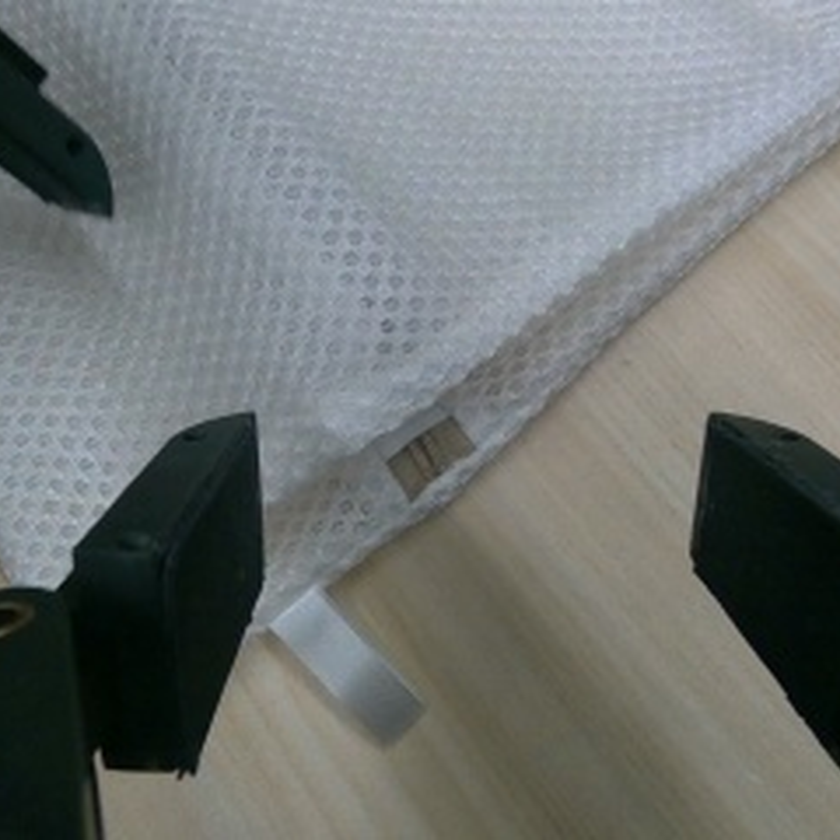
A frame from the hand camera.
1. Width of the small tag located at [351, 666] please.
0.011 m
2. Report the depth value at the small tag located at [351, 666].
0.140 m
